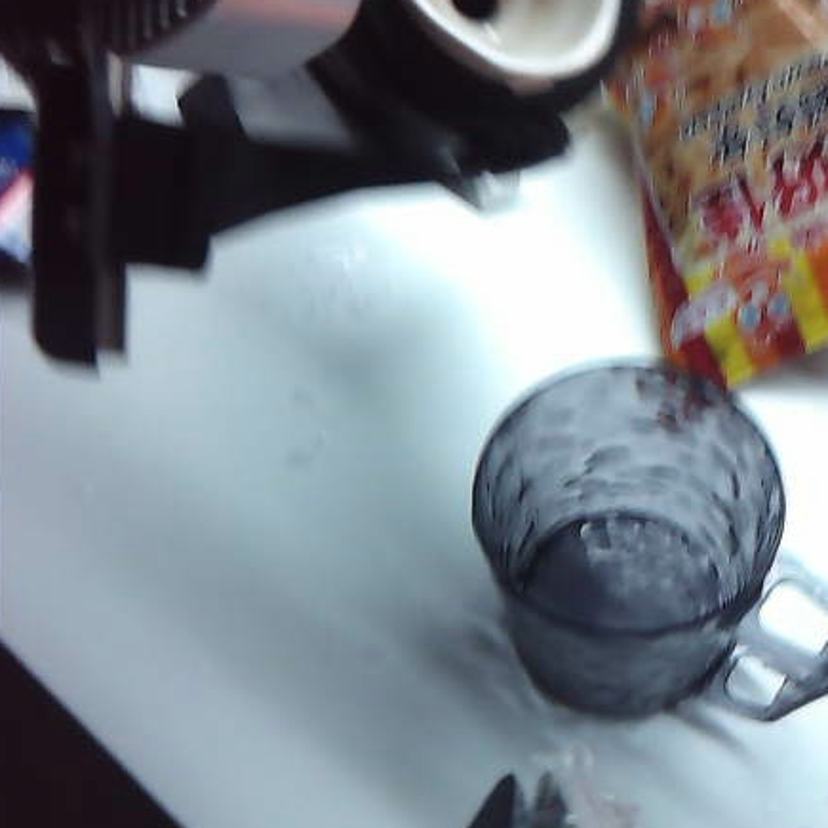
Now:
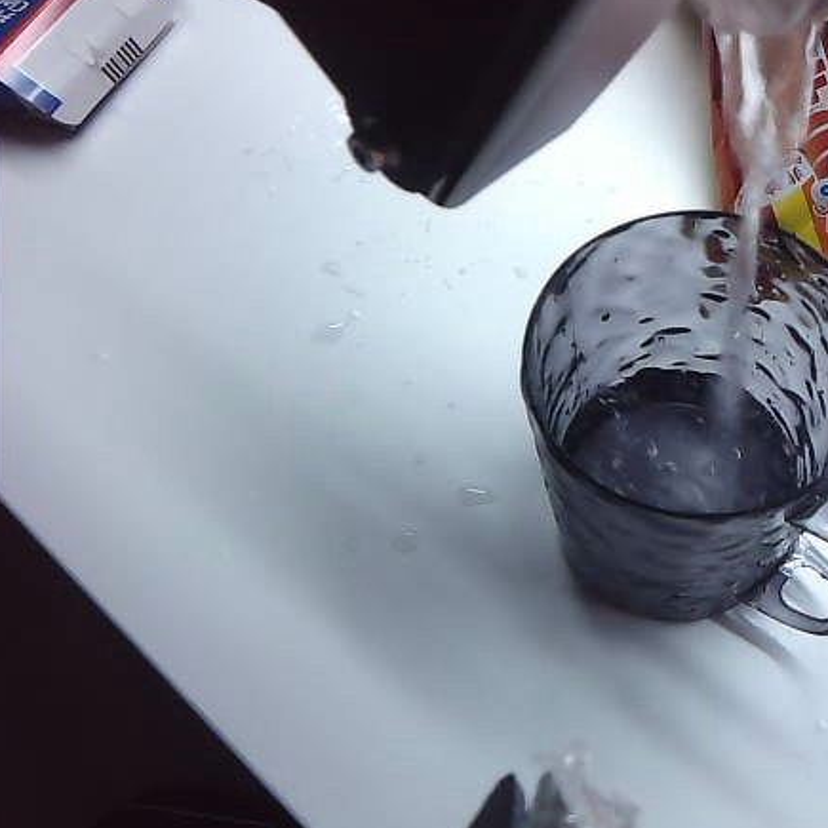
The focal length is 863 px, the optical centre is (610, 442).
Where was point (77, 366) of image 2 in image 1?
[71, 501]
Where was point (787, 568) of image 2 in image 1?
[733, 656]
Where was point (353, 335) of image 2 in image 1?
[329, 461]
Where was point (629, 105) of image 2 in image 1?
[576, 240]
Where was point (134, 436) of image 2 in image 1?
[125, 566]
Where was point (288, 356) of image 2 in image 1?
[269, 484]
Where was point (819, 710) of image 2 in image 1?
[768, 796]
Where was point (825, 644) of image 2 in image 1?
[770, 730]
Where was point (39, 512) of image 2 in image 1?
[36, 643]
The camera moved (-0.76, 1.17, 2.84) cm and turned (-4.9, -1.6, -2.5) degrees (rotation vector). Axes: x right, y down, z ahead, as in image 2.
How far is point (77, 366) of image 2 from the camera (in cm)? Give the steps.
In image 1: (71, 501)
Lens distortion: small
Without the rotation = (71, 501) rotated by (4.9, 1.6, 2.5) degrees = (104, 404)
Shift in y = 404 - 366 = 38 px
Pixels from centre = 404 - 442 = -38 px
Depth = (focal length × move down - pixels from centre × move ahead) / shift = (863 × 1.17 - (-38) × 2.84) / 38 = (1009.71 - (-107.92)) / 38 = 1117.63 / 38 = 29.4 cm
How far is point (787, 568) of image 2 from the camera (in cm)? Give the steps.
In image 1: (733, 656)
Lens distortion: small
Without the rotation = (733, 656) rotated by (4.9, 1.6, 2.5) degrees = (748, 585)
Shift in x = 748 - 787 = -39 px
Pixels from centre = 748 - 610 = 138 px
Depth = (focal length × move right - pixels from centre × move ahead) / shift = (863 × (-0.76) - 138 × 2.84) / (-39) = (-655.88 - 391.92) / (-39) = -1047.8 / (-39) = 26.9 cm
